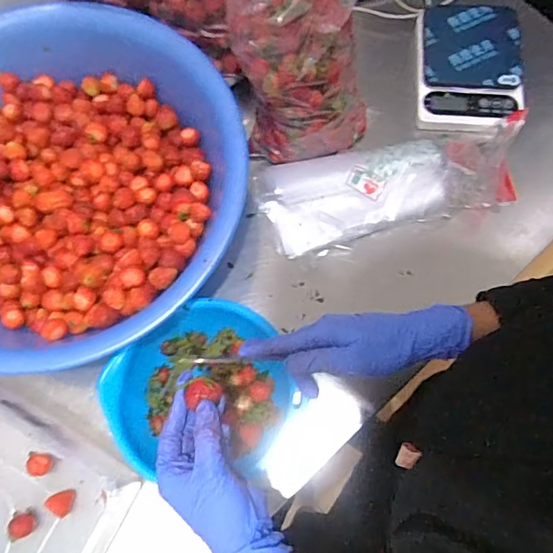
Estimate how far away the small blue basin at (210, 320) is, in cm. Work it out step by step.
Endpoints: (97, 397), (299, 397)
Real span ≈ 21.4 cm
Span in pixels = 299 - 97 = 202 px
Focal length ≈ 490 px
Distance from the camera = focal length · real span / span in pixels = 490 · 21.4 / 202 = 51.9 cm
